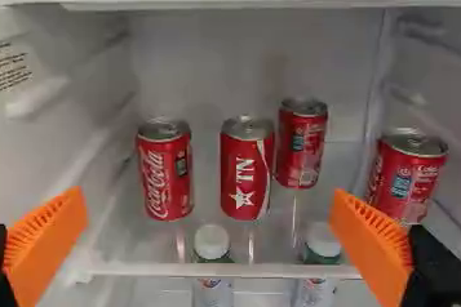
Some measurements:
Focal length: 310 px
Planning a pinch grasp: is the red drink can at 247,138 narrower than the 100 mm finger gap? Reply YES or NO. YES
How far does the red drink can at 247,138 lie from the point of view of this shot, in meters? It's about 0.299 m away.
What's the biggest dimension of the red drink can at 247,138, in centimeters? Probably 11.2 cm.
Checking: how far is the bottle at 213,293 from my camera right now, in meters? Around 0.373 m.
